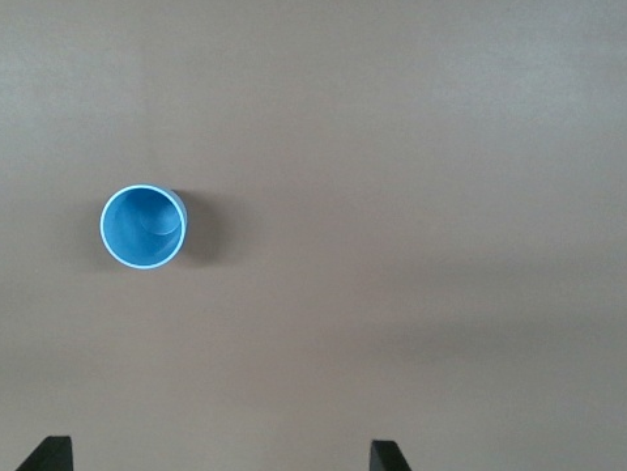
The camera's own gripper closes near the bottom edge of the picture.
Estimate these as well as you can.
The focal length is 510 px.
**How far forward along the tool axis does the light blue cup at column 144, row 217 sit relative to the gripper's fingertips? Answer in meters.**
0.419 meters

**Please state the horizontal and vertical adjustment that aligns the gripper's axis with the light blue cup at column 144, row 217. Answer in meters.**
Left by 0.115 meters, up by 0.067 meters

